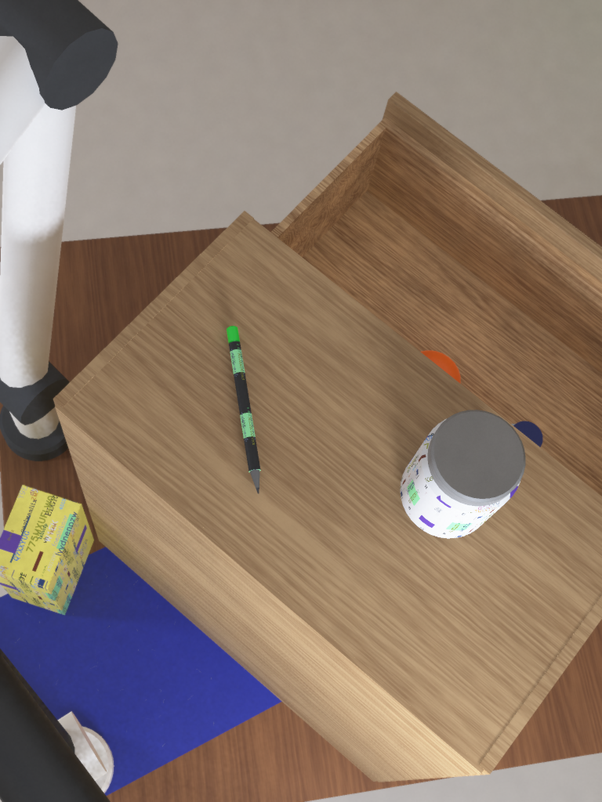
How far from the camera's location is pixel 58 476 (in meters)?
1.342

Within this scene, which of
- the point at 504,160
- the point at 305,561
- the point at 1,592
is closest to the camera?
the point at 305,561

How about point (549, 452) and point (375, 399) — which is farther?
point (549, 452)

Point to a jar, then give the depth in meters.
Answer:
[462, 474], 0.765 meters

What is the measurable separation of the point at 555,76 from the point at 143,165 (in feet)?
3.415

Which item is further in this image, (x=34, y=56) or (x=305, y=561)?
(x=305, y=561)

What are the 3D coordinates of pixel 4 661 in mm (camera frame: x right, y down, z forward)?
(-196, 172, 720)

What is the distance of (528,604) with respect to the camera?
33.44 inches

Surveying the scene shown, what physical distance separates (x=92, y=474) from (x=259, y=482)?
0.199 metres

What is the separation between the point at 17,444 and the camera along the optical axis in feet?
4.314

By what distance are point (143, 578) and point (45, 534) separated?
19.0cm

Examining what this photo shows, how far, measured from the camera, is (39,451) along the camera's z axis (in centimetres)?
131.6

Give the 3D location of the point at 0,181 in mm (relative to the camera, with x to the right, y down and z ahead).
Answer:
(-672, -492, 2441)

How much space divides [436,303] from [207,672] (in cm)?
51.6

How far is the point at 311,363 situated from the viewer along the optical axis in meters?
0.899

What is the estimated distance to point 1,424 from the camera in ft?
4.341

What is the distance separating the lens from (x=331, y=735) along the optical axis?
3.954 feet

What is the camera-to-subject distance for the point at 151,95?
8.388 ft
